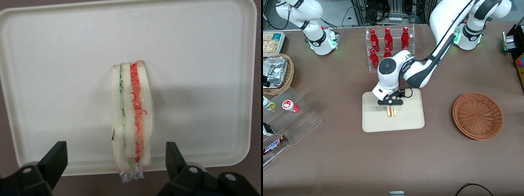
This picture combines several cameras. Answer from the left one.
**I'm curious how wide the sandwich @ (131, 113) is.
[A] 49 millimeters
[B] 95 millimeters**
[A] 49 millimeters

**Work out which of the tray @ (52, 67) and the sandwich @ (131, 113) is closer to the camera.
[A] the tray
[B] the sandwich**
[B] the sandwich

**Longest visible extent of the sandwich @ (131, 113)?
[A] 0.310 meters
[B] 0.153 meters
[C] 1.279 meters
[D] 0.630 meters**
[B] 0.153 meters

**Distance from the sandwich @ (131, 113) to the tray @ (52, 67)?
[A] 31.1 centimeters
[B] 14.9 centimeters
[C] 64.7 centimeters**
[B] 14.9 centimeters

